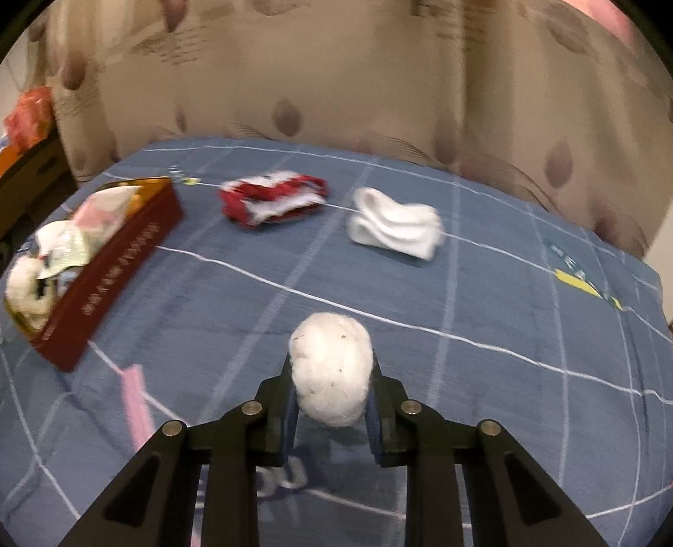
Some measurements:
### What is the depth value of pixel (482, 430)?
Pixel (482, 430) sits about 6.2 cm away.

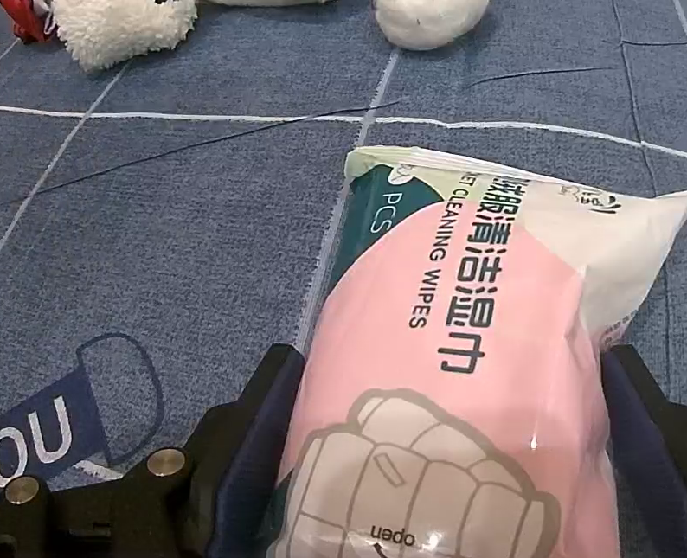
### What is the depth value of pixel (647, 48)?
Pixel (647, 48) sits about 17.0 cm away.

